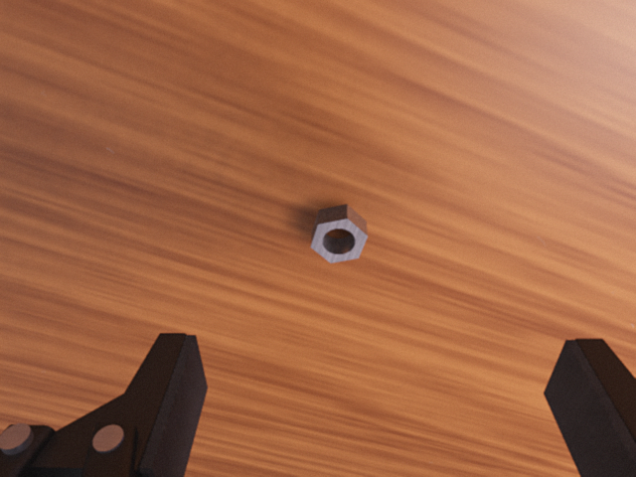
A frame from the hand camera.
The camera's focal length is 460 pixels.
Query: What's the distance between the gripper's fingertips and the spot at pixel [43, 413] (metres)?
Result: Distance from the claw tips to the spot at pixel [43, 413] is estimated at 0.203 m.
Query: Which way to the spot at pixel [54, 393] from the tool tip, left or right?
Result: To center on the spot at pixel [54, 393], the arm must translate left.
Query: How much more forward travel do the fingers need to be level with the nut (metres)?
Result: Projected onto the approach axis, the distance from the fingertips to the nut comes to 0.057 m.
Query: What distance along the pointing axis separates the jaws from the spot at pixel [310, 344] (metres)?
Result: Projected onto the approach axis, the distance from the fingertips to the spot at pixel [310, 344] comes to 0.064 m.
